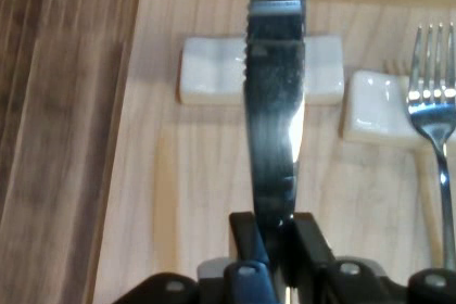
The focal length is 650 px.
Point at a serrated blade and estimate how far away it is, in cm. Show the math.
Position in the image: (274, 88)
Edge pixels: (247, 56), (303, 57)
Span in pixels = √((303 - 247)² + (57 - 56)²) = 56 px
Real span ≈ 1.3 cm
Distance from the camera = focal length · real span / span in pixels = 650 · 1.3 / 56 = 15.1 cm
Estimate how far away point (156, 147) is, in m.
0.442
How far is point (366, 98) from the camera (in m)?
0.416
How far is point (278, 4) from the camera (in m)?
0.152
